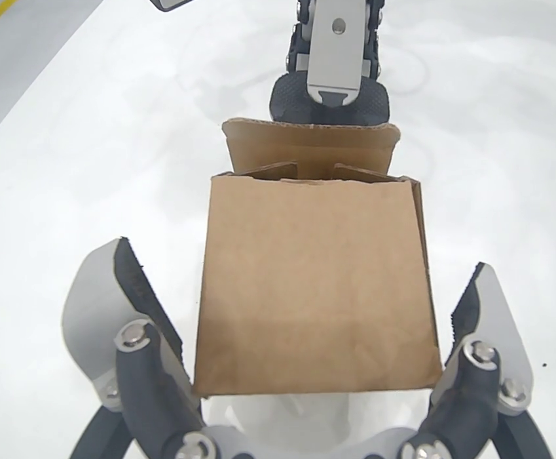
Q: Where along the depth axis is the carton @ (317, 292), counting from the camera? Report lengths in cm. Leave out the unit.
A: 10.8
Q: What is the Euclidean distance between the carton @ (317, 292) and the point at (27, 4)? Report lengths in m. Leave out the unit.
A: 2.363
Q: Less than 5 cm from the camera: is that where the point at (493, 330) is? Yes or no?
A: no
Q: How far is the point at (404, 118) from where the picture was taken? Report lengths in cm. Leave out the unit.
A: 26.4
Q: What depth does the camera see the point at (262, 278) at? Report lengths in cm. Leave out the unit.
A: 11.1
